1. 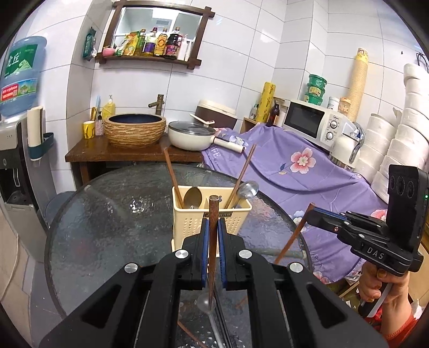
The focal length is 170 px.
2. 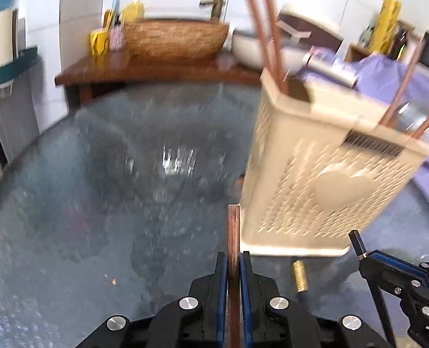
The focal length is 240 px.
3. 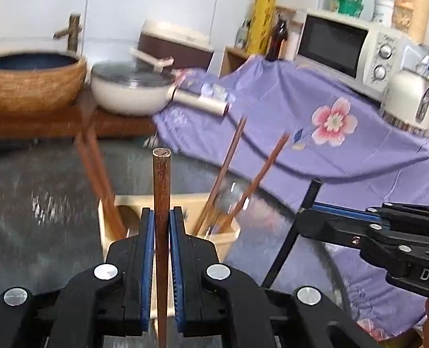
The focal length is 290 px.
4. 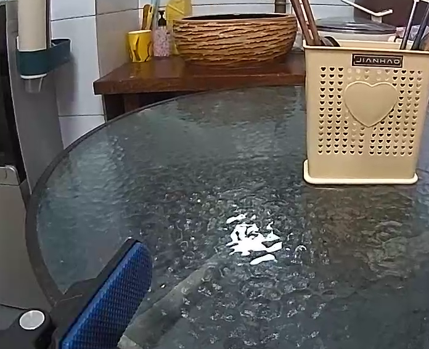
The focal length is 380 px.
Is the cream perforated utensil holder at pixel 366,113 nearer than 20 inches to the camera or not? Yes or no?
yes
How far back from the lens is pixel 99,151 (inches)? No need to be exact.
approximately 22 inches
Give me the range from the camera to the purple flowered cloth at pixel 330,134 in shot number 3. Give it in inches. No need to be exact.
approximately 34 inches
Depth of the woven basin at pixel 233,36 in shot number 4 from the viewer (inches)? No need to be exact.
approximately 38 inches
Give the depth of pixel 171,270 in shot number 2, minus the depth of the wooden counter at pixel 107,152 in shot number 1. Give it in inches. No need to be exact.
-20 inches
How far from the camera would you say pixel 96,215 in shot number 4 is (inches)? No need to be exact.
approximately 16 inches
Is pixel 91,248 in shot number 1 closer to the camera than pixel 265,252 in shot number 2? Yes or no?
no
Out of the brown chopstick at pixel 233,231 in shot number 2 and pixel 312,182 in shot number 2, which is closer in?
the brown chopstick at pixel 233,231 in shot number 2
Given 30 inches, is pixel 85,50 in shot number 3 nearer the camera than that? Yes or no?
no
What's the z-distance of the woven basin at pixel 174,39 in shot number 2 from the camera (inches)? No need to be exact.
approximately 25 inches
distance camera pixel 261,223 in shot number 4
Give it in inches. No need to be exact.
approximately 14 inches
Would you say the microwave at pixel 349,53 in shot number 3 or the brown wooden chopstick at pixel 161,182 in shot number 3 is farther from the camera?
the microwave
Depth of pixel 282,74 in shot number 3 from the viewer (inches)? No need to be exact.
approximately 42 inches
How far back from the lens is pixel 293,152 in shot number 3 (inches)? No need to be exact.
approximately 36 inches
